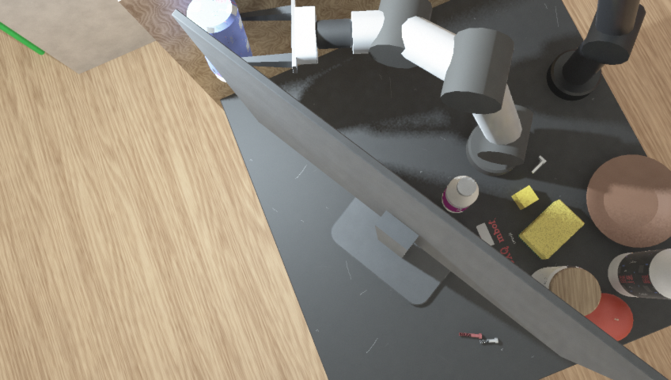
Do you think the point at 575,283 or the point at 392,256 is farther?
the point at 392,256

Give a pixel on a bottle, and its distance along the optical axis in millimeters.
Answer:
(460, 194), 856 millimeters

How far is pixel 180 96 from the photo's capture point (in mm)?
2022

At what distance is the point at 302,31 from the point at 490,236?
1.644ft

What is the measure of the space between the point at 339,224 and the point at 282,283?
93.7 centimetres

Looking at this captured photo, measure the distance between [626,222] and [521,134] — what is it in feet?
0.91

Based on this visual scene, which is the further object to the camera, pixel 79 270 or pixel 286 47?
pixel 79 270

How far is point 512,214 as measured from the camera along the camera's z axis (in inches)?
38.26

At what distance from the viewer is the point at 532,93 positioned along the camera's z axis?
1.00 metres

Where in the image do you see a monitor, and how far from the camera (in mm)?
[414, 222], 638 mm

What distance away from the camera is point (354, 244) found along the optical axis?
0.98 m

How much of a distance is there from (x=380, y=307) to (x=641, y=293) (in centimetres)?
42.6

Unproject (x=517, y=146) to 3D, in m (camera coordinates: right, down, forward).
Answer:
(0.292, -0.069, 0.853)

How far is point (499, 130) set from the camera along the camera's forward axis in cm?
79.0

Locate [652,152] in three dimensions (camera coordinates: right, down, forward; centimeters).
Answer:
(108.9, -12.9, 182.2)

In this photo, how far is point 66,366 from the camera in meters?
1.89

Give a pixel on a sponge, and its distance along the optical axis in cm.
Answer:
(551, 229), 92.6 cm

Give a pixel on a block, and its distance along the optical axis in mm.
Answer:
(525, 197), 945 mm

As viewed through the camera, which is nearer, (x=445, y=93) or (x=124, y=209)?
(x=445, y=93)

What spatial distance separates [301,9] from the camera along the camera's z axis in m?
0.76

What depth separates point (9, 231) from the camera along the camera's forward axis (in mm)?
1996
